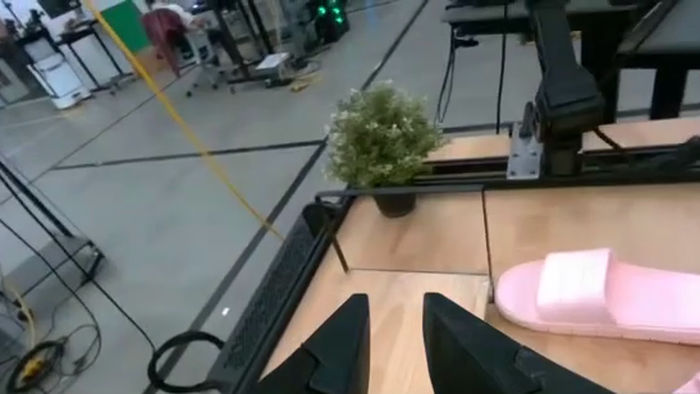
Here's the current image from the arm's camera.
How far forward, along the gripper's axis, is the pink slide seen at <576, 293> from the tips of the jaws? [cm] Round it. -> 31 cm
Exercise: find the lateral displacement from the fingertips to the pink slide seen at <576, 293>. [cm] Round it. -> right: 23 cm
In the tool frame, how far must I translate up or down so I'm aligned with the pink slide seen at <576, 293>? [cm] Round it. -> down: 16 cm
